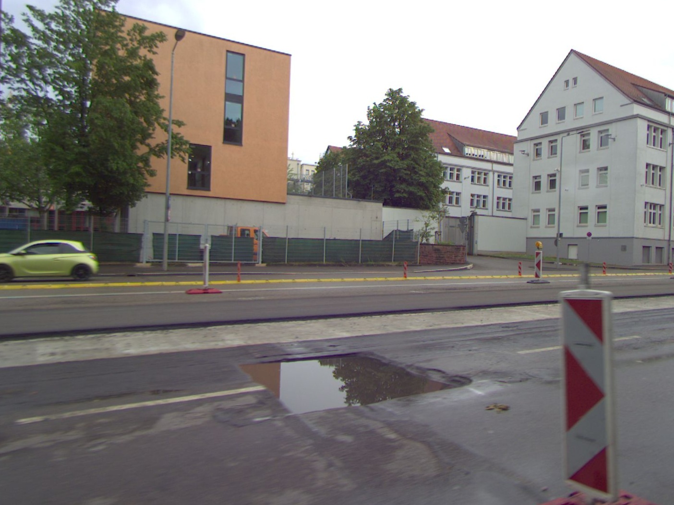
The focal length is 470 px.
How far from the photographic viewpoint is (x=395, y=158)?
4749 centimetres

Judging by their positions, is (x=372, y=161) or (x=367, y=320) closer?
(x=367, y=320)

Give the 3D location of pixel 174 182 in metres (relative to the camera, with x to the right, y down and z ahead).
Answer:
(-10.24, -4.26, 30.23)

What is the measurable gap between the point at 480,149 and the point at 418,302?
236ft

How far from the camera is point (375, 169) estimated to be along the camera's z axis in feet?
158

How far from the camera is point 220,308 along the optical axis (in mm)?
9679

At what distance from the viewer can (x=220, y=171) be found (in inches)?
1239

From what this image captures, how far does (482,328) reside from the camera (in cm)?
857

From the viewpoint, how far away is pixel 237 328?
8.29 m

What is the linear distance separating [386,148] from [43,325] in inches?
1670

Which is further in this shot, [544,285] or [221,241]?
[221,241]

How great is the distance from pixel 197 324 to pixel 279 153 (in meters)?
26.1

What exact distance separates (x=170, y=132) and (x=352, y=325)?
67.3 ft

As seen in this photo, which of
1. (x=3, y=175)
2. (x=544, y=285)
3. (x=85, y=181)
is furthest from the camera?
(x=3, y=175)

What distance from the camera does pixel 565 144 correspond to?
1989 inches

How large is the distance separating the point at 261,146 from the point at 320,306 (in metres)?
24.3

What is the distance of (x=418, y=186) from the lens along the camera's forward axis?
46.9 metres

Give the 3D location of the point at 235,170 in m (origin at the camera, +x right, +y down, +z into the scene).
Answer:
(-6.75, -5.27, 31.95)

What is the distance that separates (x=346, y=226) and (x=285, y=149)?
7.12m

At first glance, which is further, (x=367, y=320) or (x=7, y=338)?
(x=367, y=320)

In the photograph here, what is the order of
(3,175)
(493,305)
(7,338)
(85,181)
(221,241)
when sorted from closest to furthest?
(7,338), (493,305), (85,181), (221,241), (3,175)

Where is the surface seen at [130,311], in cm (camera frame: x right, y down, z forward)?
(-389, 106, 911)

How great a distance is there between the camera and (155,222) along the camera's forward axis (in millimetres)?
29948
